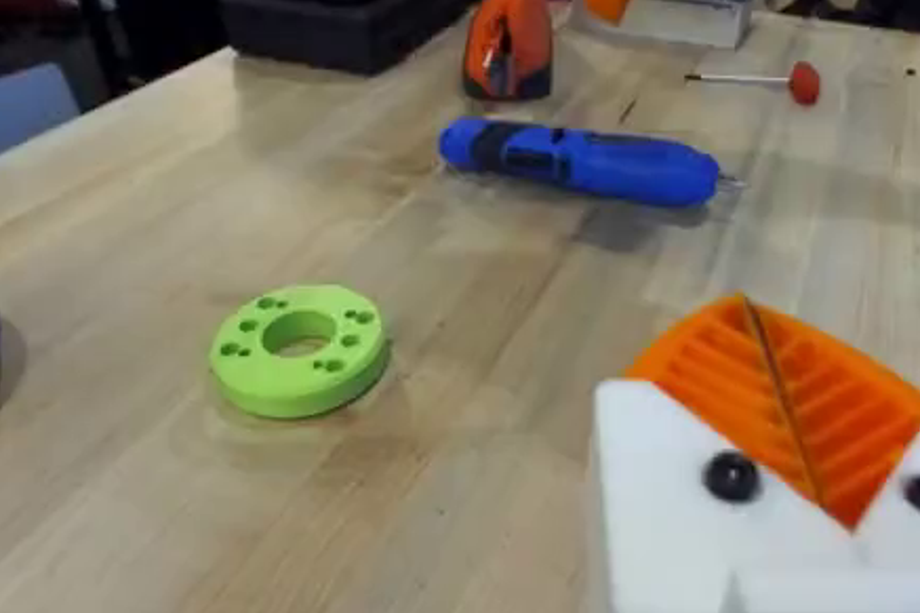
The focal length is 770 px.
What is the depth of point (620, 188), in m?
0.538
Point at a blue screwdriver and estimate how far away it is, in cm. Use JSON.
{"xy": [653, 171], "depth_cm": 52.5}
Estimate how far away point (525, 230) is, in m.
0.525
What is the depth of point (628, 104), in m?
0.697
